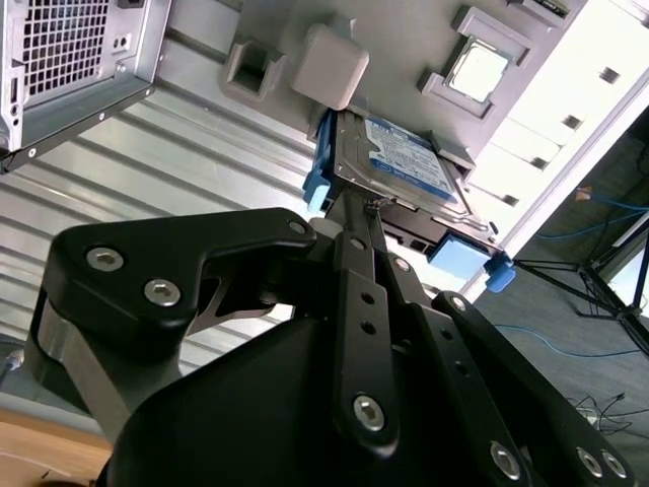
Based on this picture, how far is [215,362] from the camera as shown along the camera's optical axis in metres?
0.070

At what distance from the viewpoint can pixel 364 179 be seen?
0.200 metres

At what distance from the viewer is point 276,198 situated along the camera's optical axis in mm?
373

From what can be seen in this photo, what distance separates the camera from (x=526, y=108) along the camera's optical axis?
320 millimetres

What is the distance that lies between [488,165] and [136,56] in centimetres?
29.7

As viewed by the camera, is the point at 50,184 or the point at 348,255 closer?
the point at 348,255

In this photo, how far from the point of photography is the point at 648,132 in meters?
1.089

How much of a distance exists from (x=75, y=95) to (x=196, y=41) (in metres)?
0.106

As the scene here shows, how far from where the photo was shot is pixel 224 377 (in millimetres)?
66

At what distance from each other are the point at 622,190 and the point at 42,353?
4.914 ft

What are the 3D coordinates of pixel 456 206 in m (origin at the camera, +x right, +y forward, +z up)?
(0.076, 0.228, 0.020)

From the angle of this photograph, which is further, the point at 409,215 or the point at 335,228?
the point at 409,215

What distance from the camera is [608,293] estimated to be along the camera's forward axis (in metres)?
1.102

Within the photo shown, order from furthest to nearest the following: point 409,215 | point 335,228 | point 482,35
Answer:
1. point 482,35
2. point 409,215
3. point 335,228

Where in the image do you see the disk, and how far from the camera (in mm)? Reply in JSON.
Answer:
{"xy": [406, 156], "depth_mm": 259}

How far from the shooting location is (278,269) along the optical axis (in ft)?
0.367

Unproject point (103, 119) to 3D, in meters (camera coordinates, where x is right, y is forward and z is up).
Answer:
(-0.141, 0.255, 0.078)

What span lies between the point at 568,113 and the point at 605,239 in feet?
3.935
